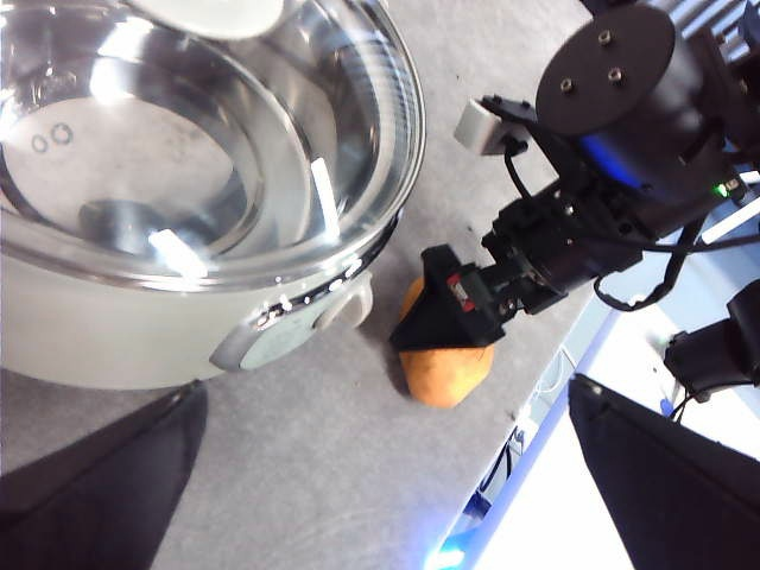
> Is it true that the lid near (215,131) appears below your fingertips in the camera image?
no
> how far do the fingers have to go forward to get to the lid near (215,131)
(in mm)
241
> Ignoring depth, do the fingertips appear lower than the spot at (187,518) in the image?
no
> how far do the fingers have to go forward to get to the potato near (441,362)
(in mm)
192
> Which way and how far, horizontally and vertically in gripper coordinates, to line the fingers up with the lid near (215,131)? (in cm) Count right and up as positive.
-11, 4
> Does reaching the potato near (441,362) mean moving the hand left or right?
right
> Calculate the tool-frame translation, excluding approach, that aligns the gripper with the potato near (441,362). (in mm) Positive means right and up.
34, -96
